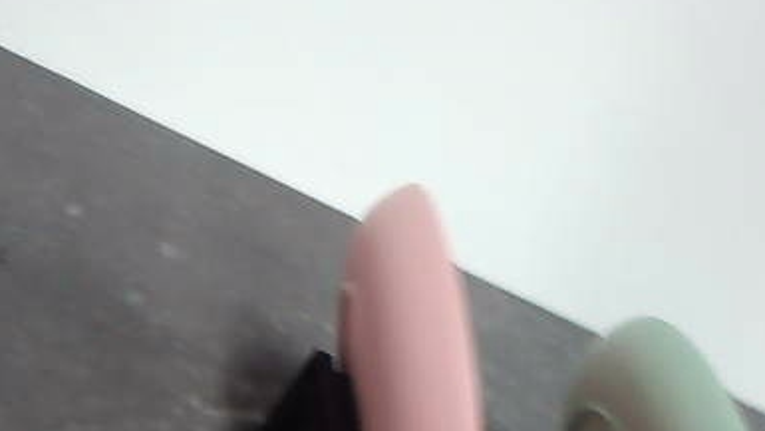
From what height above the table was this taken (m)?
about 0.279 m

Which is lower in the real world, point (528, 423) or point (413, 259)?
point (528, 423)

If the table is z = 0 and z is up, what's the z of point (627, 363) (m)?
about 0.154 m

